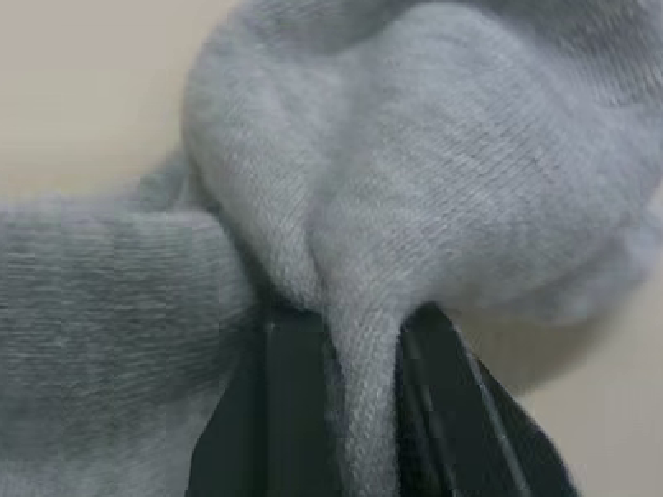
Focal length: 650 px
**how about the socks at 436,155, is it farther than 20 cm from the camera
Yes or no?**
no

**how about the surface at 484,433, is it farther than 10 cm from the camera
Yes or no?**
no

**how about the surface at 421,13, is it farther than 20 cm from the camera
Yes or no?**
no

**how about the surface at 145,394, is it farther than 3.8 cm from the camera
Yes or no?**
yes

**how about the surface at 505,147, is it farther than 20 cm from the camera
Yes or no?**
no

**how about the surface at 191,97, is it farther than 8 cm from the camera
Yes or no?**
yes

